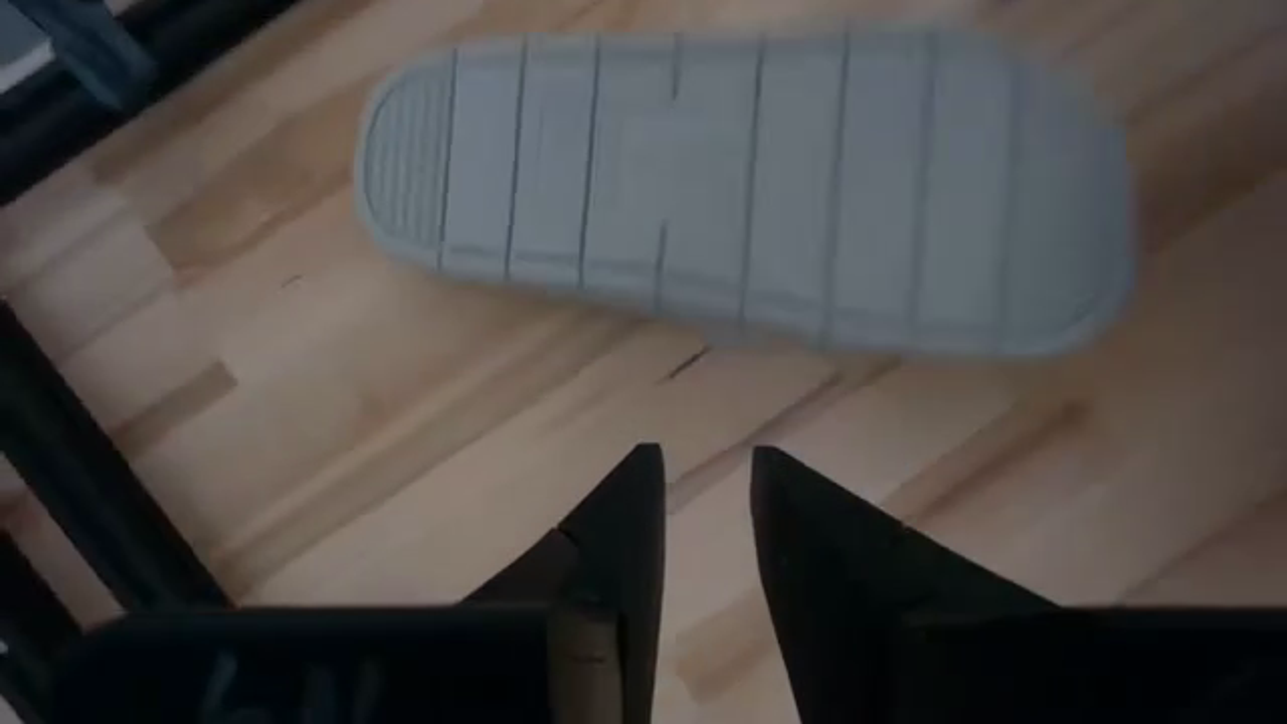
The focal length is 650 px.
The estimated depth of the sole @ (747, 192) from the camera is 20.5 centimetres.
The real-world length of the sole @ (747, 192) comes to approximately 25.7 centimetres.
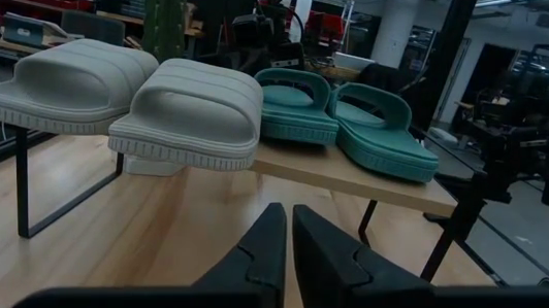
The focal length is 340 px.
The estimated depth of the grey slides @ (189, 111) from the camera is 25.5 centimetres.
